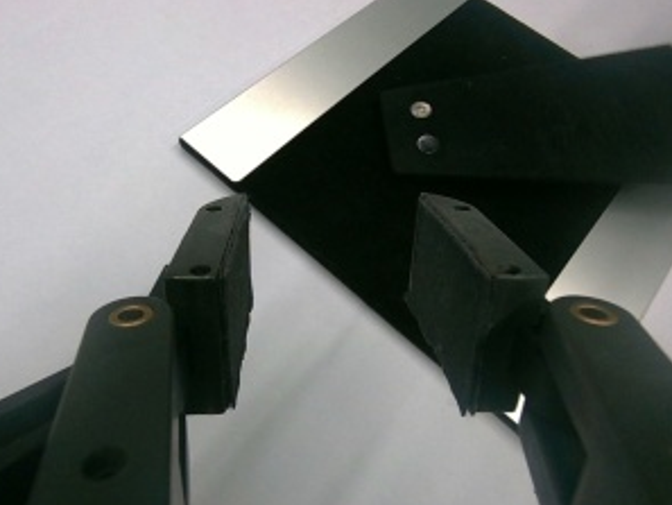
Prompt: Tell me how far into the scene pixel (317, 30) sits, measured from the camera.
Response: 0.217 m

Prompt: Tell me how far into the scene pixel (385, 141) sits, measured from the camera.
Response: 0.185 m

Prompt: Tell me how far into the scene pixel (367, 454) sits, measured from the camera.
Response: 0.138 m

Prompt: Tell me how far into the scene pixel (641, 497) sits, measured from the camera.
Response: 0.051 m

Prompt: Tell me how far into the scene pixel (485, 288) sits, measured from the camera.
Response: 0.082 m

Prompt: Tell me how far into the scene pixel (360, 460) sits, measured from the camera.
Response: 0.137 m

